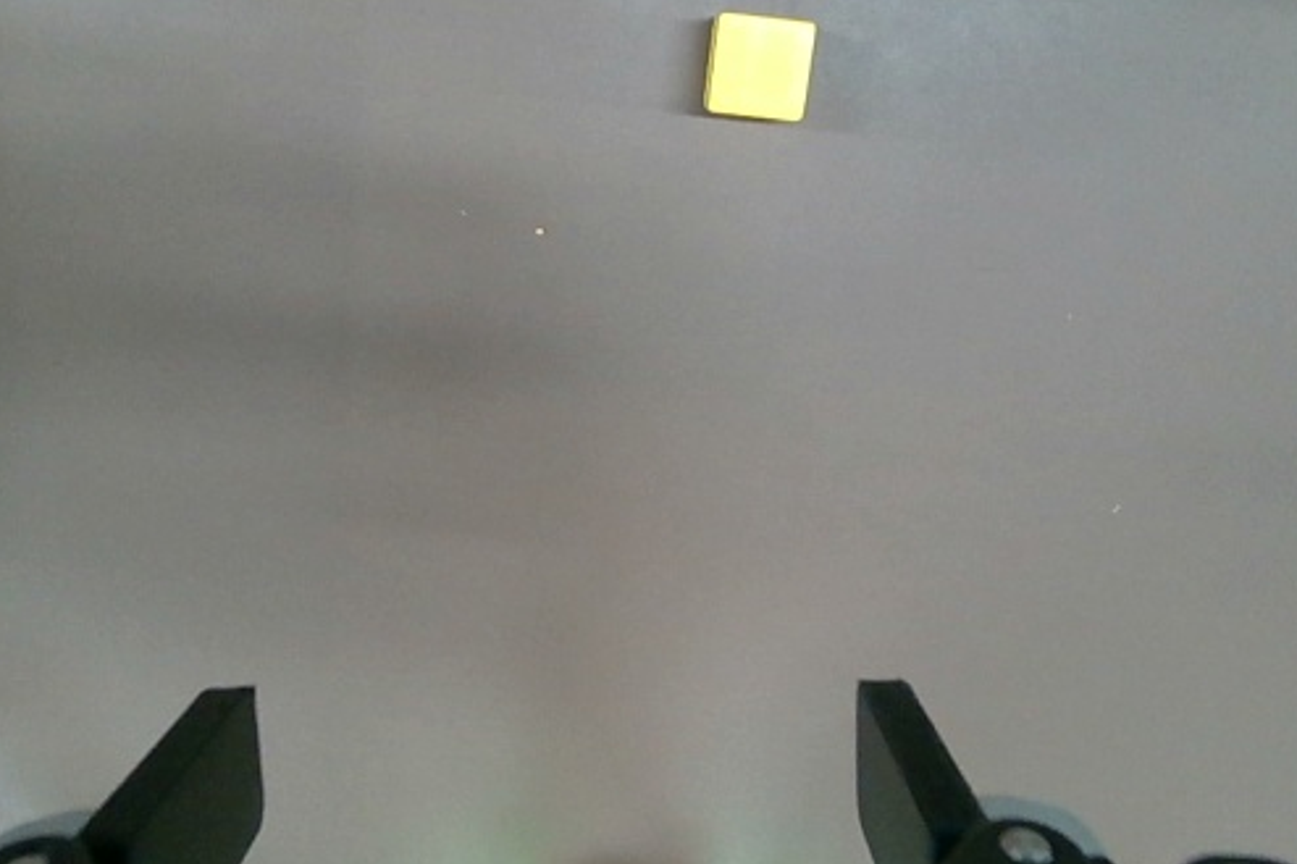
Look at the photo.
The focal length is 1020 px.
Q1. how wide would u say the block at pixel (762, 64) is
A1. 5.3 centimetres

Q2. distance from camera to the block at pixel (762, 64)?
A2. 51.5 centimetres

